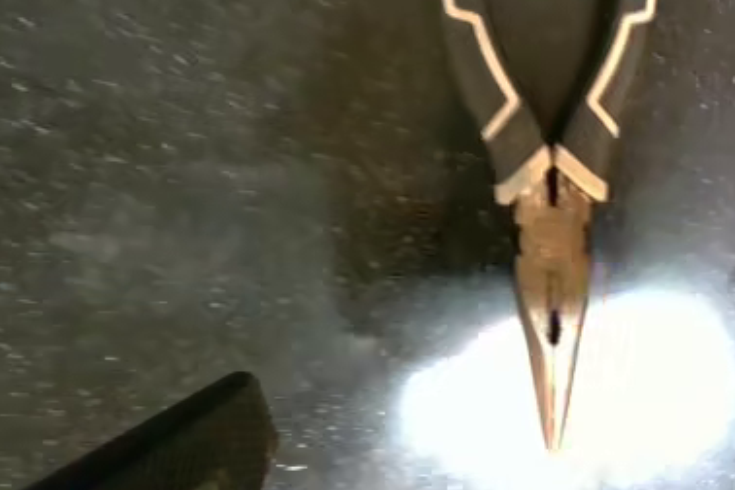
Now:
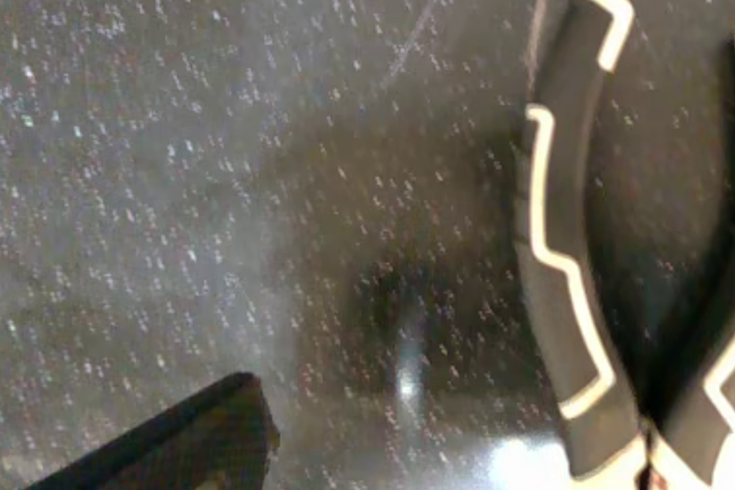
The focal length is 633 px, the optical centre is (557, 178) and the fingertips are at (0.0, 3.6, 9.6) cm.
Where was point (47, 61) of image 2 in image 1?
out of view
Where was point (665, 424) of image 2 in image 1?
[563, 139]
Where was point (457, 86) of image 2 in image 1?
out of view
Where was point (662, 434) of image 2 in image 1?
[561, 145]
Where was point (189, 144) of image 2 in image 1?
out of view
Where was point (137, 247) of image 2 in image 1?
[135, 58]
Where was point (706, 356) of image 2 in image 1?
[587, 84]
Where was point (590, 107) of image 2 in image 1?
out of view
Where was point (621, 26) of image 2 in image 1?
out of view
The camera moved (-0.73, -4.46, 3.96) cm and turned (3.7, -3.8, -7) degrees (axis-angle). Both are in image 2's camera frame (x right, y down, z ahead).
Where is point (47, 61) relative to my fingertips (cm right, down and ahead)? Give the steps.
Same point in image 1: out of view, so can't triangulate
Estimated depth ≈ 12.0 cm
Right of the camera ≈ -9.8 cm
Down from the camera ≈ -2.3 cm
Offset = (right, down, depth) − fingertips = (-9.8, -2.3, 12.0) − (0.0, 3.6, 9.6) = (-9.8, -5.9, 2.4) cm
Between the fingers? no
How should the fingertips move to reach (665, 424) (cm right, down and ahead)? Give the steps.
Same point in image 1: (563, 139)
Lens distortion: small
With the camera's turn undone = (563, 139) rotated by (-3.7, 3.8, 7) degrees = (607, 183)
Disparity in y = 183 − 424 = -241 px
Pixels from centre = 183 − 178 = 5 px
Depth = (focal length × move down − pixels from centre × move ahead) ÷ disparity = (633 × (-4.46) − 5 × 3.96) ÷ (-241) = (-2823.18 − 19.8) ÷ (-241) = -2842.98 ÷ (-241) = 11.8 cm
Right of the camera = (x − centre x) × depth ÷ focal length = (665 − 557) × 11.8 ÷ 633 = 2.0 cm
Down from the camera = (y − centre y) × depth ÷ focal length = (424 − 178) × 11.8 ÷ 633 = 4.6 cm
Offset = (right, down, depth) − fingertips = (2.0, 4.6, 11.8) − (0.0, 3.6, 9.6) = (2.0, 1.0, 2.2) cm
Between the fingers? no
